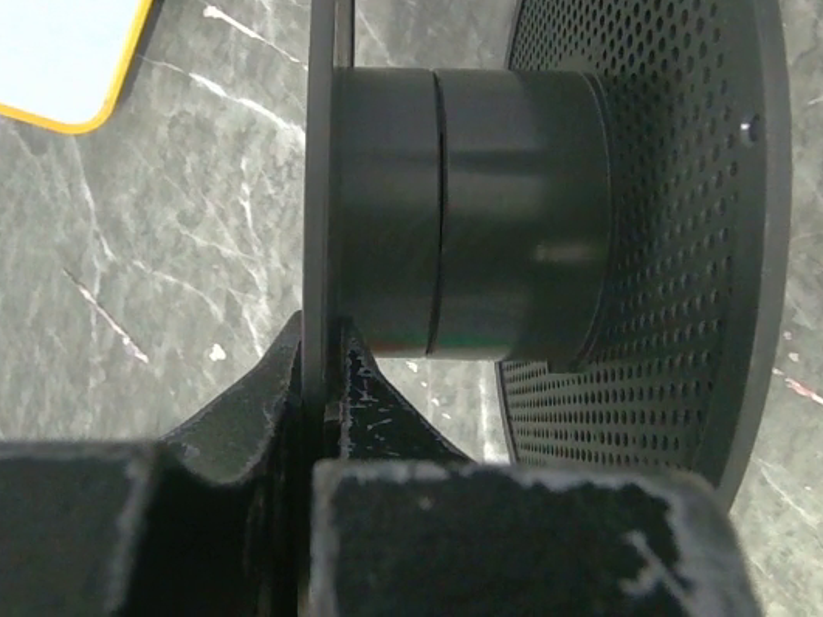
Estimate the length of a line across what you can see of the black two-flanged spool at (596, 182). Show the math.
Physical size ≈ 7.0 cm
Endpoints: (308, 175), (789, 187)
Size in pixels = sqrt((789 - 308)^2 + (187 - 175)^2) = 481 px
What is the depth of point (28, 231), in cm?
51.2
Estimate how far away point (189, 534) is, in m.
0.04
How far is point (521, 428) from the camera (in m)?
0.22
